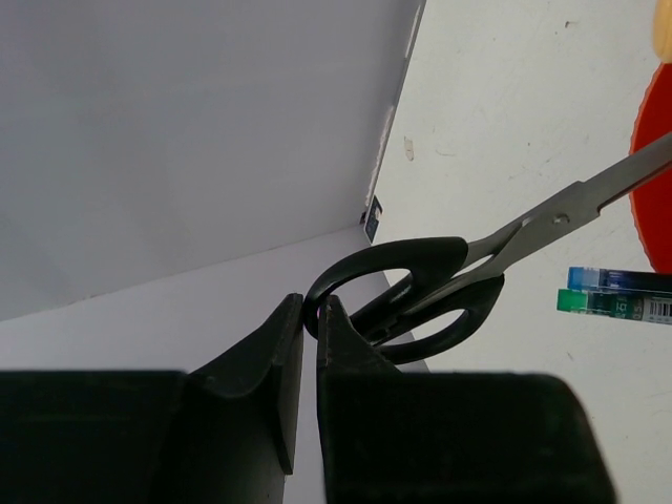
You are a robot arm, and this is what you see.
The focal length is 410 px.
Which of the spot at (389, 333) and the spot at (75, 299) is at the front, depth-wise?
spot at (389, 333)
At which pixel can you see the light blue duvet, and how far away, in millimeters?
Light blue duvet not found
